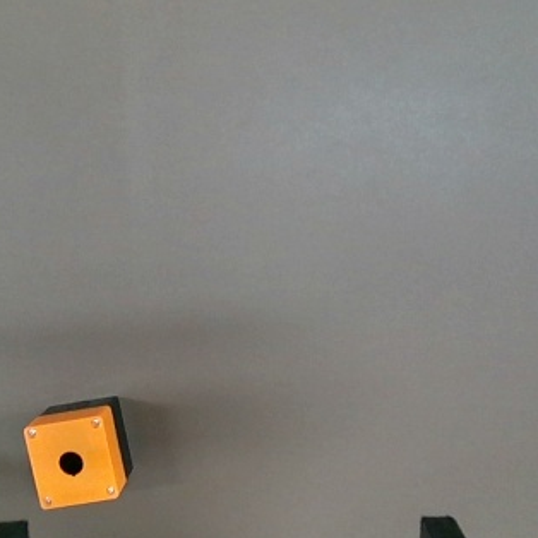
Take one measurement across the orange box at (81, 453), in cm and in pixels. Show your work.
Actual size ≈ 8.5 cm
Opposite edges: (31, 463), (127, 444)
Size in pixels = √((127 − 31)² + (463 − 444)²) = 98 px
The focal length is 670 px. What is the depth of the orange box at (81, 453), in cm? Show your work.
Depth = focal length × actual size / size in pixels = 670 × 8.5 / 98 = 58.1 cm
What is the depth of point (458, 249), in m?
0.62
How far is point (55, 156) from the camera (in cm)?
61.4
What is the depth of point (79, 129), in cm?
61.0
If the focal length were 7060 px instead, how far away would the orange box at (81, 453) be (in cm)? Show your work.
Depth = focal length × actual size / size in pixels = 7060 × 8.5 / 98 = 612.3 cm
